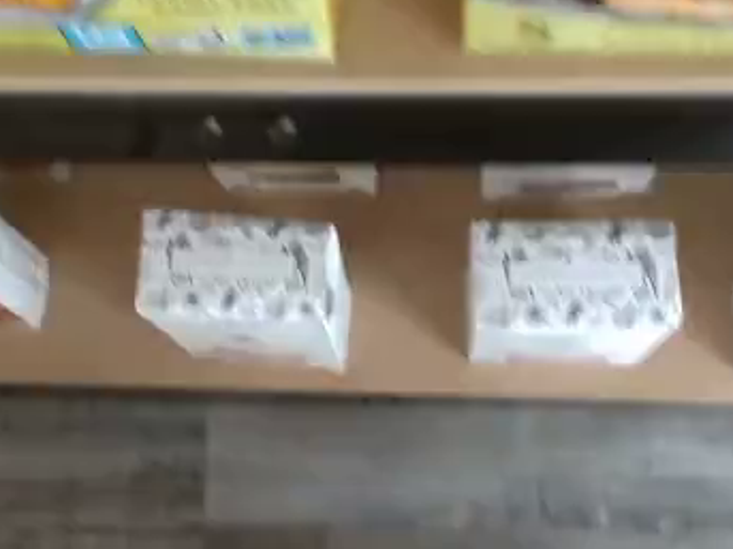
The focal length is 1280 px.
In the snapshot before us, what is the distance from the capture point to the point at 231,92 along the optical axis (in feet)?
1.093

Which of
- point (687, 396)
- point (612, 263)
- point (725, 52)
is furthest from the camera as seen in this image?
point (687, 396)

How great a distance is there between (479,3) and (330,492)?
0.760m

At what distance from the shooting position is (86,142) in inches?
14.59

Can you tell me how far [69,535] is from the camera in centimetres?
102.4

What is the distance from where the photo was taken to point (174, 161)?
1.258 ft

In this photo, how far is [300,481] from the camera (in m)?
1.021

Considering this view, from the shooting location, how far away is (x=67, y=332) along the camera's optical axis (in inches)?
38.85

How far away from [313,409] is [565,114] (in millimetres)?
715

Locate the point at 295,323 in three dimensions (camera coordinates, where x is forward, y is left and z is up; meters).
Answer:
(0.795, 0.044, -0.030)

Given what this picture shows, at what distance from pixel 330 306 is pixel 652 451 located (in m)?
0.345

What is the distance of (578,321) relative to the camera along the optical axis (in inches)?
30.84

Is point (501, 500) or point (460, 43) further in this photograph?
point (501, 500)

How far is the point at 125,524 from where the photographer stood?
1023 millimetres

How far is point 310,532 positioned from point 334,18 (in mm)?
742

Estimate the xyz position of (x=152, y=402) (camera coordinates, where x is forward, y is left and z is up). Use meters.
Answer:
(1.043, 0.175, -0.105)

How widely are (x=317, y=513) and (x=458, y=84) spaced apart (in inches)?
28.87

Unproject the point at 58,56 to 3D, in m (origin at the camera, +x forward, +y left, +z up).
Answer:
(0.327, 0.078, 0.055)

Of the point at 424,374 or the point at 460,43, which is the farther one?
the point at 424,374

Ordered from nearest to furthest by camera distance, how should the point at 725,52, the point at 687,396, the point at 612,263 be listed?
the point at 725,52 < the point at 612,263 < the point at 687,396

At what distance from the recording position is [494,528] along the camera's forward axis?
100.4 centimetres

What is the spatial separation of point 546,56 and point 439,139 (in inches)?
1.97

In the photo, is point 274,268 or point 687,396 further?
point 687,396
